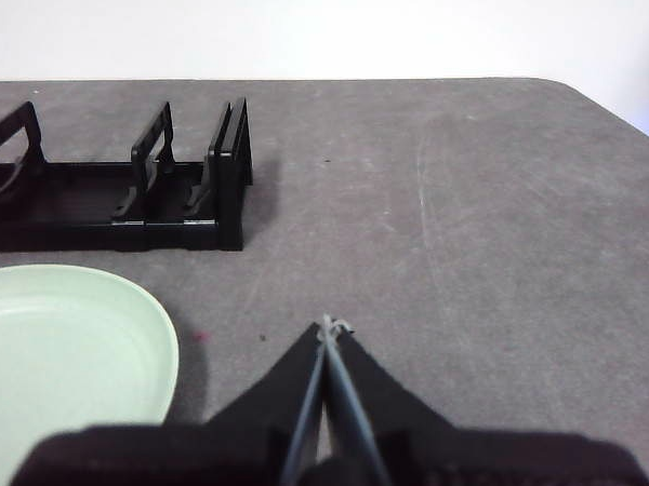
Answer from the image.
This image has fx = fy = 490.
1. What's the depth to the spot at x=540, y=255? Roughly is fine. Use a full sentence.
The camera sees the spot at x=540, y=255 at a depth of 359 mm.
2. checking depth order, the spot at x=62, y=300 or the spot at x=220, y=51 nearer the camera? Use a full sentence.
The spot at x=62, y=300 and the spot at x=220, y=51 differ in depth, and the closer of them is the spot at x=62, y=300.
3. Is the spot at x=55, y=38 in excess of 1300 mm from the lens? (yes/no)
No.
4. Depth reading at the spot at x=212, y=316? Roughly is fine. Tell me briefly.
The spot at x=212, y=316 sits 303 mm from the camera.
5. How far is the spot at x=74, y=280 from me, looking through this camera? Roughly is fine. Use a full sentence.
In camera coordinates, the spot at x=74, y=280 has a depth of 303 mm.
6. Distance of the spot at x=296, y=289 from the lens? Roughly is fine. Use a full sentence.
The camera is separated from the spot at x=296, y=289 by 324 mm.
